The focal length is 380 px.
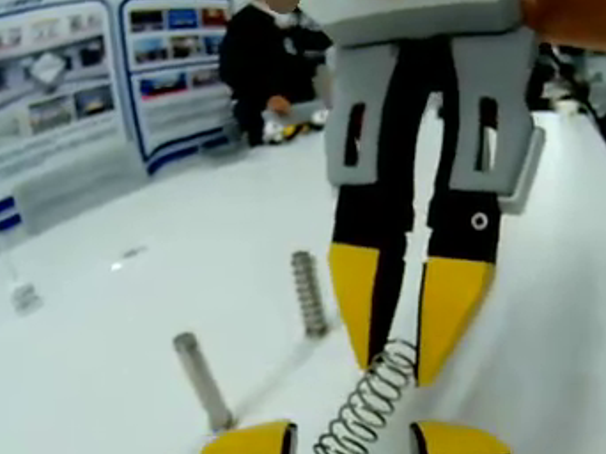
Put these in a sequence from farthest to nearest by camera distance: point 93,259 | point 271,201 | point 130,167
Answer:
point 130,167 > point 271,201 > point 93,259

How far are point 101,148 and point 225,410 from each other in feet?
7.356

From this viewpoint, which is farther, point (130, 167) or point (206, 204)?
point (130, 167)

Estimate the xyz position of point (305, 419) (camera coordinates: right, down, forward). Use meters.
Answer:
(-0.001, 0.098, 0.175)

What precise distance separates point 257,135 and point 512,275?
4.233 ft

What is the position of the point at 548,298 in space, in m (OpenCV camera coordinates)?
(0.170, 0.049, 0.219)

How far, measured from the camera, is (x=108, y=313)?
330mm

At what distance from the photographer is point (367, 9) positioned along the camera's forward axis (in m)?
0.112

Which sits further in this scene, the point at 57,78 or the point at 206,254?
the point at 57,78

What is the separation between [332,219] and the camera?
46.0cm

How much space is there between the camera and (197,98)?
2.486 meters

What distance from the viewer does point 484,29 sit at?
4.21 inches

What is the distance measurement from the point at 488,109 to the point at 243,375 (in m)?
0.196

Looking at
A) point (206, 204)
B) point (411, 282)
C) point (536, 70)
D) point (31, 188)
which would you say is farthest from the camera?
point (31, 188)

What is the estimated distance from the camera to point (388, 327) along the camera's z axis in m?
0.136

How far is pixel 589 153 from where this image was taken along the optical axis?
0.588 m

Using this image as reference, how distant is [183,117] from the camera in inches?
95.57

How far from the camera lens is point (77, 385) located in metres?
0.227

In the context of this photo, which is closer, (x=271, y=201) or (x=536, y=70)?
(x=536, y=70)

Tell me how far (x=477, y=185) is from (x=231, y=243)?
1.204 feet

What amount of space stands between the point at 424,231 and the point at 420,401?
0.761ft

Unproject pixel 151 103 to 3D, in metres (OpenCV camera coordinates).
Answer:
(-0.997, -0.801, 2.221)

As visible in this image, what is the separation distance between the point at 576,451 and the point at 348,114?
17.7 centimetres
